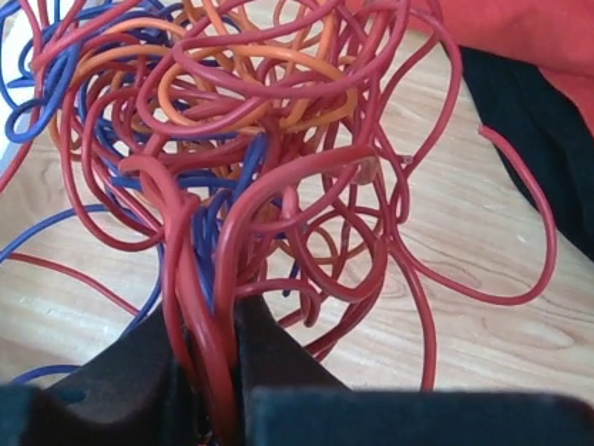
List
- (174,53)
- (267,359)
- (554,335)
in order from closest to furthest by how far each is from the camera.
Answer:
(267,359) < (174,53) < (554,335)

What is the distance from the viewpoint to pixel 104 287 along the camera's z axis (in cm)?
33.4

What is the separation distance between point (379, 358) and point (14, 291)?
0.20 meters

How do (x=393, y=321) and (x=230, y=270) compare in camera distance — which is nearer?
(x=230, y=270)

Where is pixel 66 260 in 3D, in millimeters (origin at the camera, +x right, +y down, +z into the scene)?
(-131, 21, 337)

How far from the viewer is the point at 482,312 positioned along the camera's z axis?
1.058 feet

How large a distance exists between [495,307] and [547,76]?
121 mm

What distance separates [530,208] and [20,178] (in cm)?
28.2

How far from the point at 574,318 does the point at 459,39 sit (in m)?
0.15

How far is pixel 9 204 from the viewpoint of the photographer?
1.124 feet

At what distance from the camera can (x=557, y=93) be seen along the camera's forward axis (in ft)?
1.04

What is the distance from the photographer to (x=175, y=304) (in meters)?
0.10

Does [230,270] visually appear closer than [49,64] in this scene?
Yes

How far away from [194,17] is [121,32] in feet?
0.06

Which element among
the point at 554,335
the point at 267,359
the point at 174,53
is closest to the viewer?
the point at 267,359

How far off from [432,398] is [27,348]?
0.34 metres

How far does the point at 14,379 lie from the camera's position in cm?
33.2

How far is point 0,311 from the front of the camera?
13.22 inches

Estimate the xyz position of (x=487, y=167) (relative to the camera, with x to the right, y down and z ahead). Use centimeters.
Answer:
(9.9, -2.9, 33.0)

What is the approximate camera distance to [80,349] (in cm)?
33.2

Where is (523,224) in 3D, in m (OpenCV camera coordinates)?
(0.116, 0.000, 0.326)

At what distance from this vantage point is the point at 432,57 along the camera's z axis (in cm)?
33.7

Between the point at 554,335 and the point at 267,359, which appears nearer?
the point at 267,359
